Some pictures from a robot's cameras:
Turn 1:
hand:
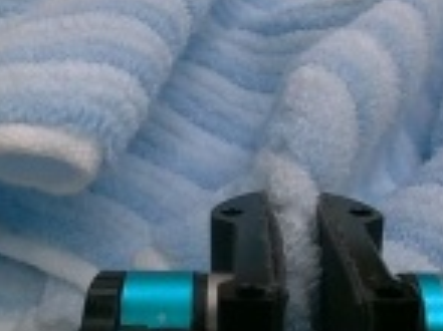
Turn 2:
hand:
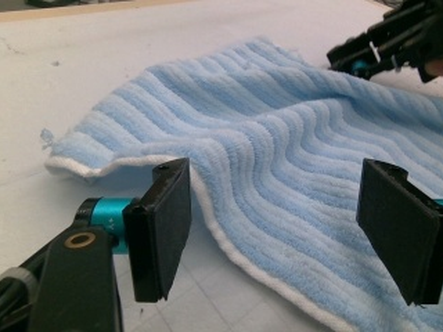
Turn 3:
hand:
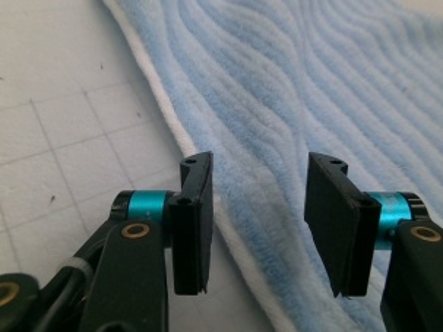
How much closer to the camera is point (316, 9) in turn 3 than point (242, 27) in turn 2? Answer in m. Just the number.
0.135

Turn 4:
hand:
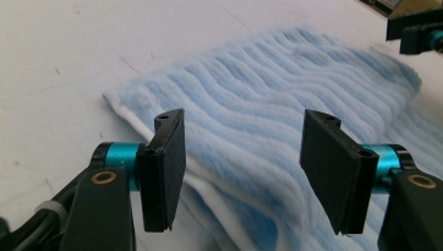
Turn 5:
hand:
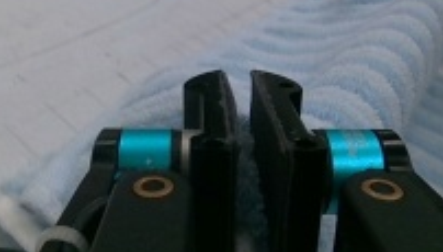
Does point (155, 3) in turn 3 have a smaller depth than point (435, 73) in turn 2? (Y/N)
Y

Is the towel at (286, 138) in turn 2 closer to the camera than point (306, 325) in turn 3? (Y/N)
N

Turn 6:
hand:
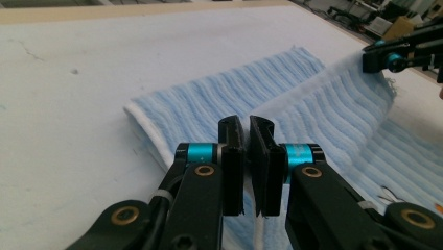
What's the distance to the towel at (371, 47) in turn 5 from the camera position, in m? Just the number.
0.188

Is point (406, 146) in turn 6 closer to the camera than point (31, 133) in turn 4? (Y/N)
N

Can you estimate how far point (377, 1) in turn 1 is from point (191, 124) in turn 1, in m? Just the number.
0.060

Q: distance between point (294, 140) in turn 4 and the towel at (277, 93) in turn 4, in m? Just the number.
0.053

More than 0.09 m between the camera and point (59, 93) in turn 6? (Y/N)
Y

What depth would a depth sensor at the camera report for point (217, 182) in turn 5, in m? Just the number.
0.080

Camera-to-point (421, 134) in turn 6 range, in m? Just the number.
0.277

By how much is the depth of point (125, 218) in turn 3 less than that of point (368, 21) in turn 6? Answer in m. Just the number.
2.830

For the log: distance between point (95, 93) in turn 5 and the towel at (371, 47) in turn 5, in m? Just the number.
0.118

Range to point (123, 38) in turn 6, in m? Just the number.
0.254

